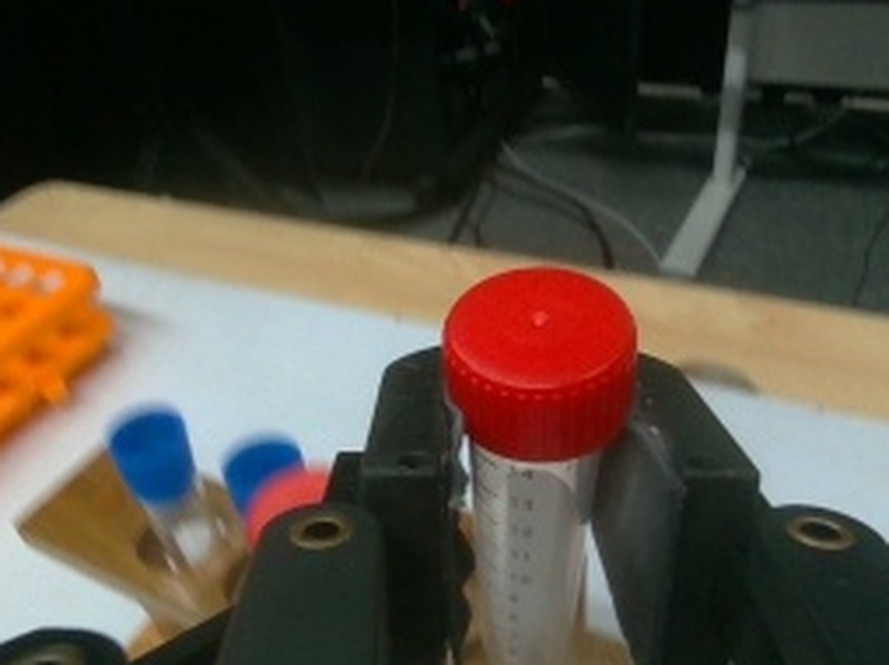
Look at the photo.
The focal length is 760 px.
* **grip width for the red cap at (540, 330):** 19 mm
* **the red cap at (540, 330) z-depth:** 78 mm
